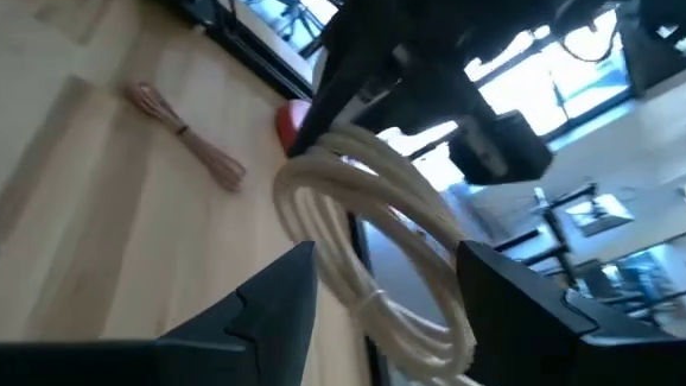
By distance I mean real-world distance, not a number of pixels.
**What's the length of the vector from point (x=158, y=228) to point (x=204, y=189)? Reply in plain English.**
The 3D distance between point (x=158, y=228) and point (x=204, y=189) comes to 3.1 inches.

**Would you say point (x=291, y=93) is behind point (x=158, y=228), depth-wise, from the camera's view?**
yep

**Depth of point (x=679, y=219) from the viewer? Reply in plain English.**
Seen from the camera, point (x=679, y=219) lies at a depth of 153.8 inches.

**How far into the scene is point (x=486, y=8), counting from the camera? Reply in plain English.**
The estimated depth of point (x=486, y=8) from the camera is 6.9 inches.

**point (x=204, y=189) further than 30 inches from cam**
nope

